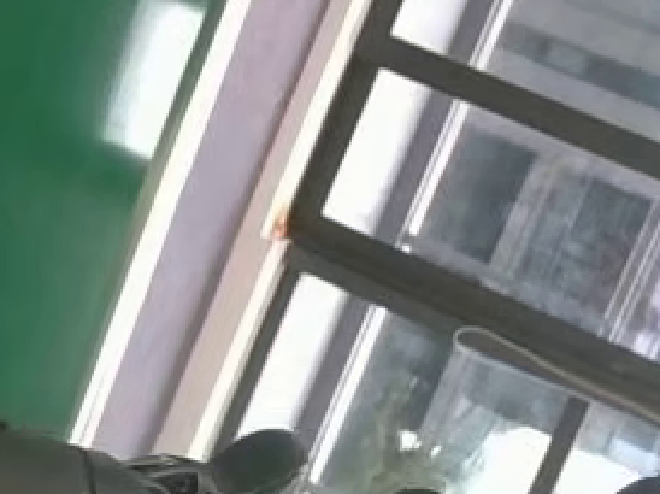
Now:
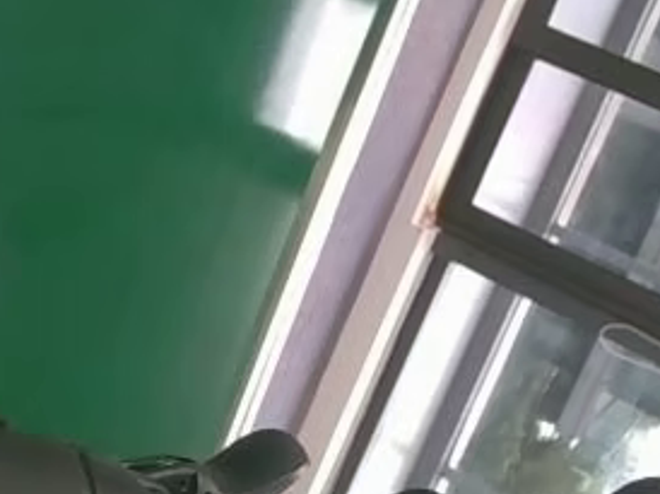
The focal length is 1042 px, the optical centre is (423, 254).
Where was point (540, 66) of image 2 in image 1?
[385, 75]
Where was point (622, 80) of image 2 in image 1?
[467, 89]
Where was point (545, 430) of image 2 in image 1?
[407, 439]
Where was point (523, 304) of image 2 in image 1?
[379, 314]
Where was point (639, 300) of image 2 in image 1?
[492, 305]
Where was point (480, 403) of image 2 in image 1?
[339, 416]
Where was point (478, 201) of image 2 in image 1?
[328, 211]
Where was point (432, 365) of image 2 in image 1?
[289, 378]
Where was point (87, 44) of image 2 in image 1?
out of view
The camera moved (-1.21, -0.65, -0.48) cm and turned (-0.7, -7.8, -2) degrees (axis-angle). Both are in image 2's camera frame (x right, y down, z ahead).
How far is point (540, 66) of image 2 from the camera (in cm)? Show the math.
Match in image 1: (385, 75)
Lens distortion: small
Without the rotation = (385, 75) rotated by (0.7, 7.8, 2) degrees = (534, 62)
Disparity in x = 534 − 540 = -6 px, too small to triangulate
Depth by eye ≈ 310.3 cm
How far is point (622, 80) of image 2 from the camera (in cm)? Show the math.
Match in image 1: (467, 89)
Lens distortion: small
Without the rotation = (467, 89) rotated by (0.7, 7.8, 2) degrees = (617, 77)
Disparity in x = 617 − 622 = -5 px, too small to triangulate
Depth by eye ≈ 300.4 cm
